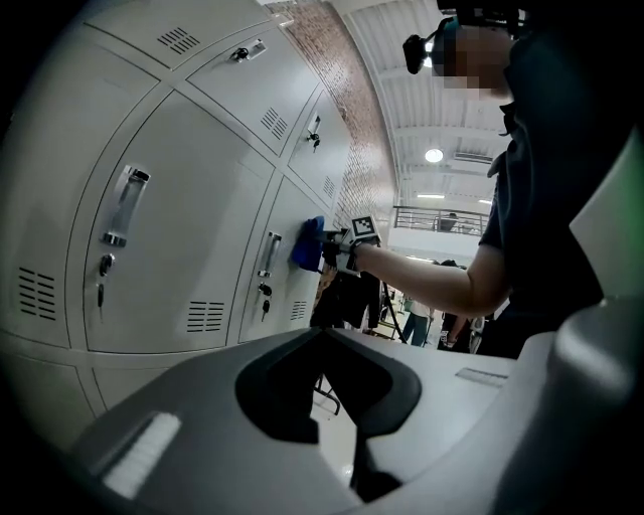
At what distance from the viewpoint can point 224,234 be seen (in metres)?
0.25

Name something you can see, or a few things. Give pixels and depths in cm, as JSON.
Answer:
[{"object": "cloth", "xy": [309, 244], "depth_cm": 43.7}]

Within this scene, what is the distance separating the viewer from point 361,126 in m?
1.88

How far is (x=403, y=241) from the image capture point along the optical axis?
455.3 cm

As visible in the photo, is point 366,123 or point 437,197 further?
point 437,197

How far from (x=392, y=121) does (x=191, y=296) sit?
16.937 ft

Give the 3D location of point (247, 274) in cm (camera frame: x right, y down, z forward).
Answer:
(-16.0, 3.8, 30.4)

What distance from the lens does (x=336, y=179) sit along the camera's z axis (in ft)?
1.90

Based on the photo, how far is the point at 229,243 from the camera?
0.861 ft

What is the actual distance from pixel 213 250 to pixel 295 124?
39.1 centimetres

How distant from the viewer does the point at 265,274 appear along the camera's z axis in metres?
0.34

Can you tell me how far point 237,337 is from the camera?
296 millimetres

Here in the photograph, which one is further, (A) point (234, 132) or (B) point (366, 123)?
(B) point (366, 123)

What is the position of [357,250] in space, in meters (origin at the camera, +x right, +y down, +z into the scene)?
(0.091, -0.014, 0.382)

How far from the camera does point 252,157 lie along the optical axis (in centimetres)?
26.6

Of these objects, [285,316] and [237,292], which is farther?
[285,316]

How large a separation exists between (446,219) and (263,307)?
5.77m

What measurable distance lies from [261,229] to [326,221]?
0.936ft
